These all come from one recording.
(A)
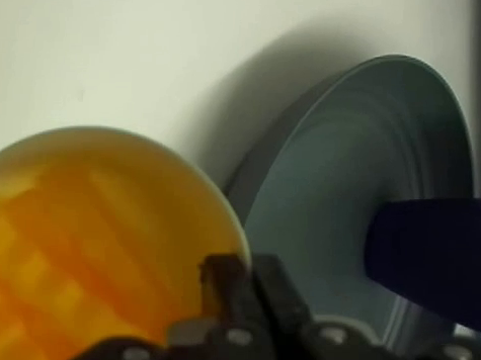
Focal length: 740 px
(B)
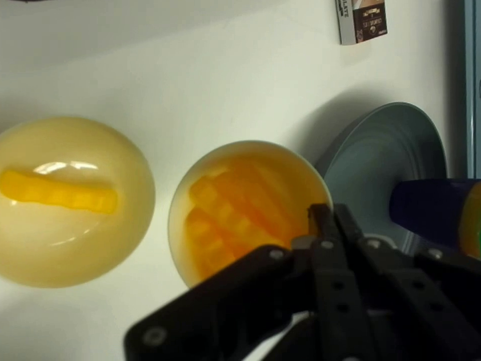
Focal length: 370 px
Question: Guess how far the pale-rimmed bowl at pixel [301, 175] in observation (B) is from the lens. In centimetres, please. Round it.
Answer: 16 centimeters

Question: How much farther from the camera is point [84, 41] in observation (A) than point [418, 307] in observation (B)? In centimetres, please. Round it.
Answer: 19 centimeters

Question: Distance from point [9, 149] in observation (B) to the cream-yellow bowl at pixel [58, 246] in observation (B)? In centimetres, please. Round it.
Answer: 5 centimeters

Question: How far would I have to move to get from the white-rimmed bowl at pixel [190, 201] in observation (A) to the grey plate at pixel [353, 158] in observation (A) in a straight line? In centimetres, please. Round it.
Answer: 28 centimeters

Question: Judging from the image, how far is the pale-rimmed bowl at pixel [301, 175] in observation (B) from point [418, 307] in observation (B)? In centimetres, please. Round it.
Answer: 9 centimeters

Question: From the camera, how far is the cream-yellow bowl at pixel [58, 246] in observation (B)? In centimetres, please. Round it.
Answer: 19 centimeters

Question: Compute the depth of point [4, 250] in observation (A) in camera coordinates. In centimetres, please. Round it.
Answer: 16 centimeters

